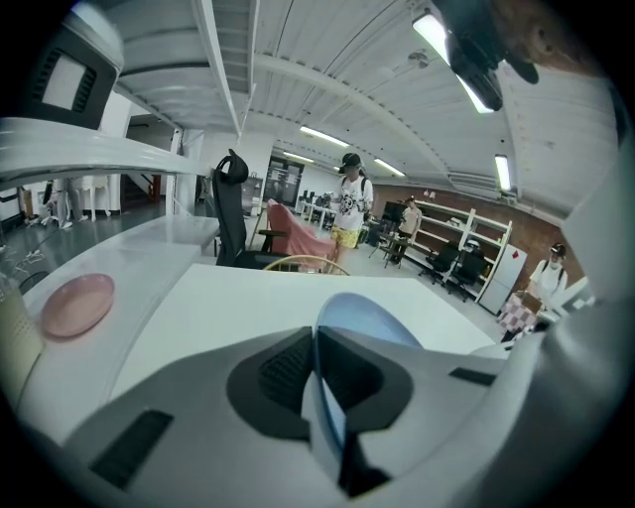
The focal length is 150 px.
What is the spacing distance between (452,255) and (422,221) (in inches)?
64.99

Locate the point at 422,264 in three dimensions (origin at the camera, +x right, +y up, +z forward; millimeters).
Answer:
(3160, -292, 3919)

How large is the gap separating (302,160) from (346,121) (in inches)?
92.51

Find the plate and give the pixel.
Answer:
(362, 320)

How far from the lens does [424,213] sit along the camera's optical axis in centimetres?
405.5

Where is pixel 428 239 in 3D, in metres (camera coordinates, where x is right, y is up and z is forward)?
(3.410, 0.458, 3.935)

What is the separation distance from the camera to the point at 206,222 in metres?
1.09

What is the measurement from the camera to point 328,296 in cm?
35.1

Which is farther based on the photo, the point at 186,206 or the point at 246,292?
the point at 186,206

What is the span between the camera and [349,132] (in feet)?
9.94

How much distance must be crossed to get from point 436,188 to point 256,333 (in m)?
5.79

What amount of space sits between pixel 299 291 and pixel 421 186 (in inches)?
227.08

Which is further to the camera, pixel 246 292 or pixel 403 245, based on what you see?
pixel 403 245

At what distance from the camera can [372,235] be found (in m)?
4.83

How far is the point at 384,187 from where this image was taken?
514.2 centimetres

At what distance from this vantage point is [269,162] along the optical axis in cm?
432.8

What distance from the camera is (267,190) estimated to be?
15.442 ft

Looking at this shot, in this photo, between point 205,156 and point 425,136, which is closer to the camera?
point 425,136
